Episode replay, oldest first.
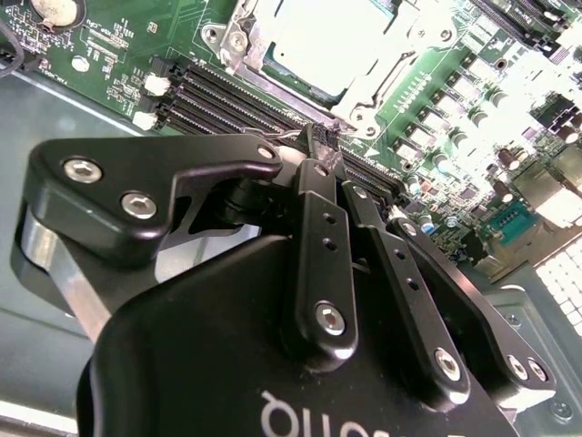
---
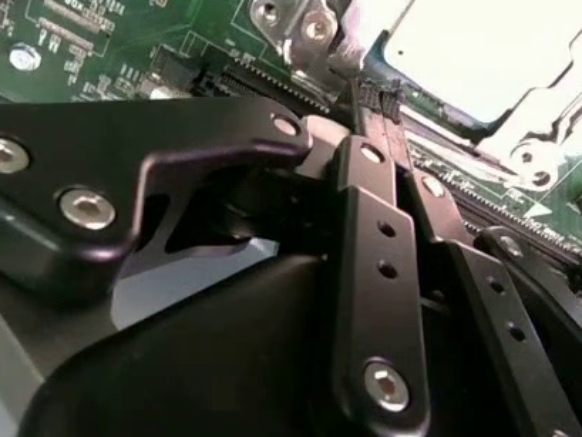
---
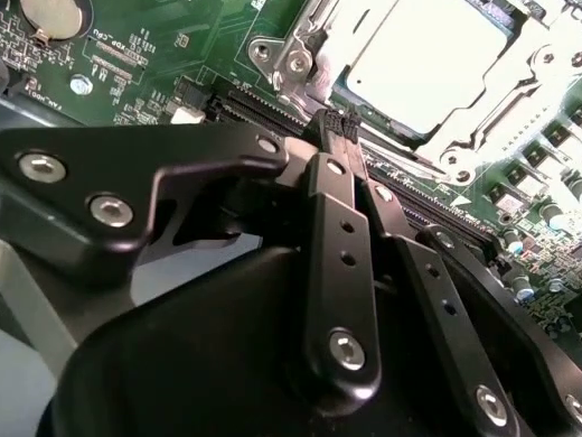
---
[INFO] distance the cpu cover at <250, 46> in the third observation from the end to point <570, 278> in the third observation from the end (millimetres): 199
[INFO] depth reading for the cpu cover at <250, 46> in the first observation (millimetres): 167
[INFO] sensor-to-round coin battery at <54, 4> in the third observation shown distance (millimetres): 146
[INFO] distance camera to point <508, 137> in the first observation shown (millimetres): 196
